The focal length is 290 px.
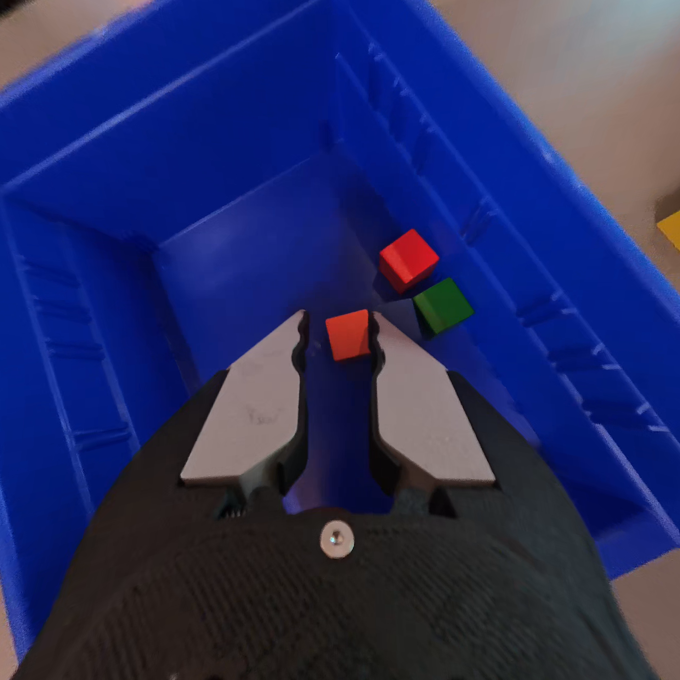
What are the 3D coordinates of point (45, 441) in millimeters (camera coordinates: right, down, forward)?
(-117, 40, 113)

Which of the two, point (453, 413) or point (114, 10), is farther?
point (114, 10)

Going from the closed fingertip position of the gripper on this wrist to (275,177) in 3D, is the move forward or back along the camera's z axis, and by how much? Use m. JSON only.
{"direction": "forward", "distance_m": 0.063}

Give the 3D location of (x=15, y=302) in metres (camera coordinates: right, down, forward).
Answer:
(-0.147, -0.017, 0.129)

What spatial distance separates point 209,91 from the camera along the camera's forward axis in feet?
0.504

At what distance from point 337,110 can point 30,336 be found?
0.710 ft

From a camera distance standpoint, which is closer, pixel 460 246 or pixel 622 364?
pixel 622 364

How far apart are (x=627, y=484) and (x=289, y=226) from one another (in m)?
0.229

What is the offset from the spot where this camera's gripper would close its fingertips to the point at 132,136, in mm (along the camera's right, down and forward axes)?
(-112, -96, 2)

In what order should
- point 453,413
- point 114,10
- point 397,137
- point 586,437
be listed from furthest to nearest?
point 114,10
point 397,137
point 586,437
point 453,413

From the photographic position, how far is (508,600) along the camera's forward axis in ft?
0.141

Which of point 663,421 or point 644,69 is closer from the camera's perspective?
point 663,421

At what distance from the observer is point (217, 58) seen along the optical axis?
144 millimetres

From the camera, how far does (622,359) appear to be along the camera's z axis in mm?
95

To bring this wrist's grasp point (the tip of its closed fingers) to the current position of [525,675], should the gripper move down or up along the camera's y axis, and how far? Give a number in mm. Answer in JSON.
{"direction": "down", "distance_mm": 58}

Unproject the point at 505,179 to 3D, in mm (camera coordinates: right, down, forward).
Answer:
(60, -58, 103)

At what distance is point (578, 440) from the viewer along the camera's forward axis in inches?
5.22

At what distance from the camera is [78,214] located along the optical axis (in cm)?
17.4

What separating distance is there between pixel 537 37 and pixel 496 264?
215mm

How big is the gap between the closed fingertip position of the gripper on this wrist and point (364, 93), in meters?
0.123

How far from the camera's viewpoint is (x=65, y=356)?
13.6 centimetres

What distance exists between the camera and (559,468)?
0.158 metres

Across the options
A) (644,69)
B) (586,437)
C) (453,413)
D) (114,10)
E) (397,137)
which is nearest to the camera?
(453,413)

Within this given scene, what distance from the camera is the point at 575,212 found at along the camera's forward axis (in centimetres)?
8.7

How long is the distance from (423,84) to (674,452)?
16.3cm

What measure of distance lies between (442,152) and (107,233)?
215 millimetres

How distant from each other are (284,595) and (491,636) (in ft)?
0.098
